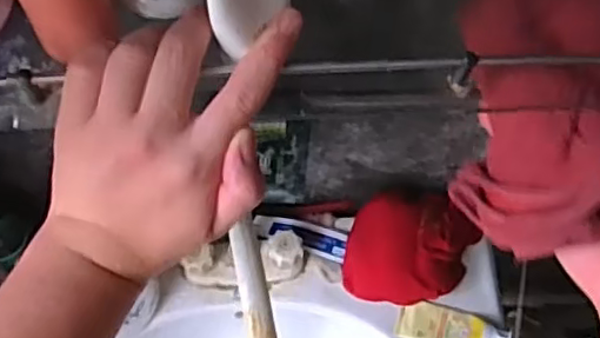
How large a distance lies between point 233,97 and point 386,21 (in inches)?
8.15

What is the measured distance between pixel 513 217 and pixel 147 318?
1.684 ft

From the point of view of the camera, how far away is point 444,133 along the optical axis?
0.689m

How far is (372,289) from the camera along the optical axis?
0.808m

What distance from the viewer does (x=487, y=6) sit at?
0.446 metres

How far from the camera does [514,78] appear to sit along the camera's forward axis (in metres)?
0.418

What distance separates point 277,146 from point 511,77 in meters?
0.175

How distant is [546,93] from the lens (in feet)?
1.356

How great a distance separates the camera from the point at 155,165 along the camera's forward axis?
1.191 ft

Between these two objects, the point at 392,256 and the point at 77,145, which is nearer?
the point at 77,145

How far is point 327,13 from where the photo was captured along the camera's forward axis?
52.4cm

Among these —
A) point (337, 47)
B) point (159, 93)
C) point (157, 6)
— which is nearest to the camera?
point (159, 93)

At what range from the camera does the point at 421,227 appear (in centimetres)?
76.4

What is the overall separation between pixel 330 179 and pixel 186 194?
43.4cm

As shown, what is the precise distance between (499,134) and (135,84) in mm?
214

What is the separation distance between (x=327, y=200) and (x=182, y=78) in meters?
0.497

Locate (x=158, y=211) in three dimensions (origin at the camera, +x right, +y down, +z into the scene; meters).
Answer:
(-0.073, 0.022, 0.368)

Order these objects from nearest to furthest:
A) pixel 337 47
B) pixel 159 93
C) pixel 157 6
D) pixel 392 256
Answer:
pixel 159 93 → pixel 157 6 → pixel 337 47 → pixel 392 256

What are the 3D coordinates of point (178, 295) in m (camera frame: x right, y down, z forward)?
(-0.142, 0.147, 0.835)

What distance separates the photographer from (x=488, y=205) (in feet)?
1.404

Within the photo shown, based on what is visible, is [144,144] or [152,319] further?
[152,319]

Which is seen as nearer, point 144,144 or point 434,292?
point 144,144

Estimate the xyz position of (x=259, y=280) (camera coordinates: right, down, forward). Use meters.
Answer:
(-0.033, 0.090, 0.574)
